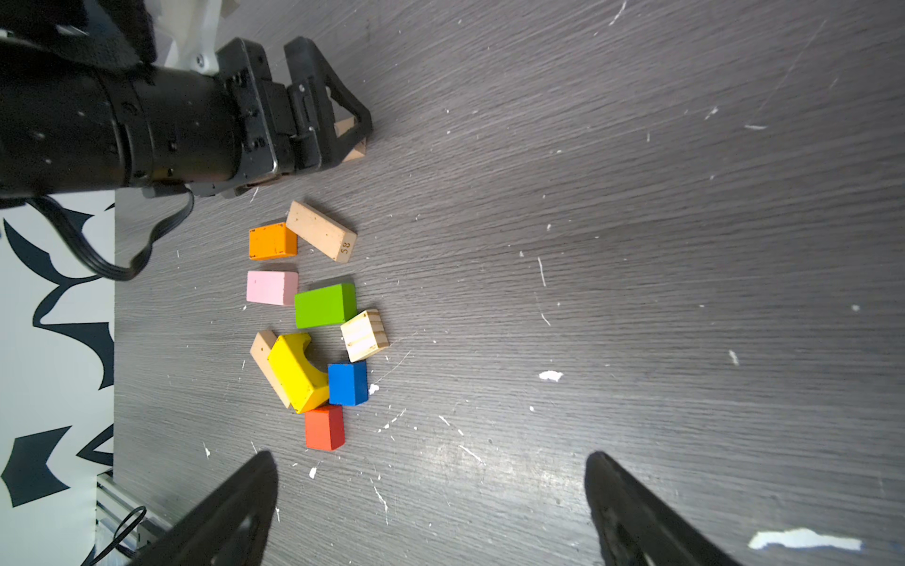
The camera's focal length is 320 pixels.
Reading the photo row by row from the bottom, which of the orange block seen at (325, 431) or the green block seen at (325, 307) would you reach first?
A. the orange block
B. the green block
A.
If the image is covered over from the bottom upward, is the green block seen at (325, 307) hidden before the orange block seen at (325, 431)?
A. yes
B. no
B.
